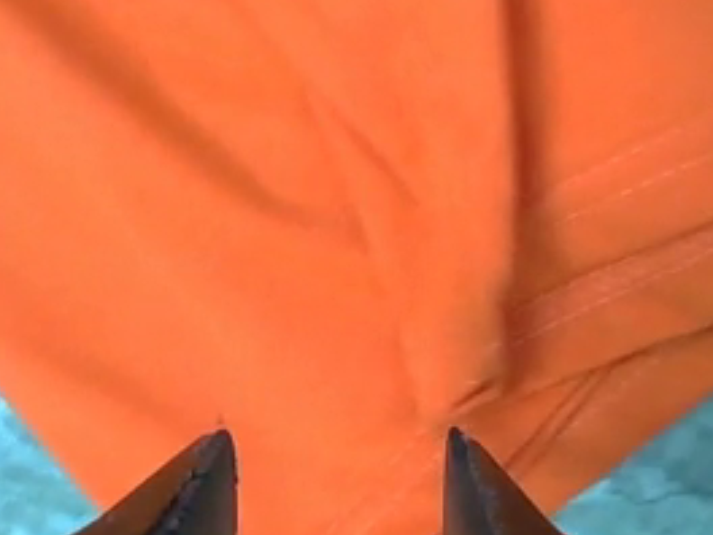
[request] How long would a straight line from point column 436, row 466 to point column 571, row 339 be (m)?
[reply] Approximately 0.038 metres.
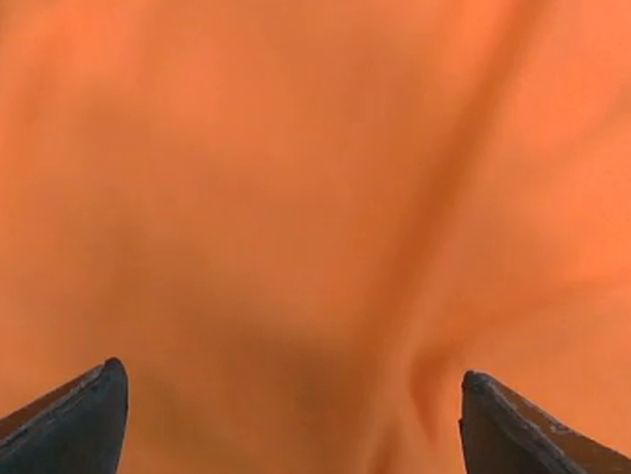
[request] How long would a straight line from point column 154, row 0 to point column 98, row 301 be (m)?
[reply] Approximately 0.092 metres.
